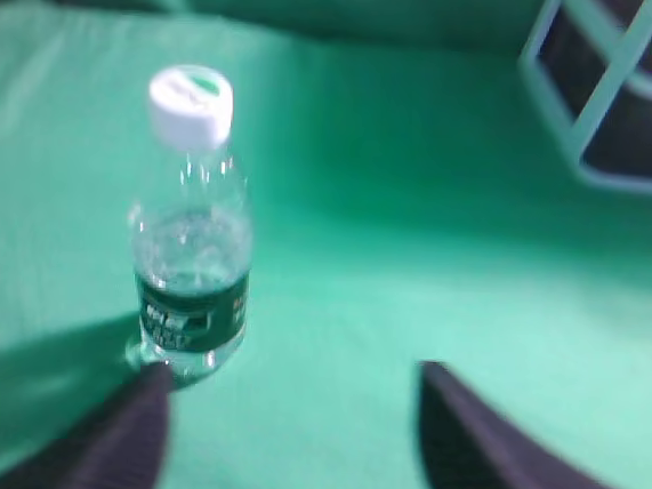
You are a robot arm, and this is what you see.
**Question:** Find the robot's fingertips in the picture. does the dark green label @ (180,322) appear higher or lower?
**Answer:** higher

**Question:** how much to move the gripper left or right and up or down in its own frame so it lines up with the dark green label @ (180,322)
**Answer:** left by 2.2 in / down by 2.3 in

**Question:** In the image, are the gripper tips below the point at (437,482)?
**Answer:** no

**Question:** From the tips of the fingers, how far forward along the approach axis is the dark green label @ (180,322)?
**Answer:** 5.7 in

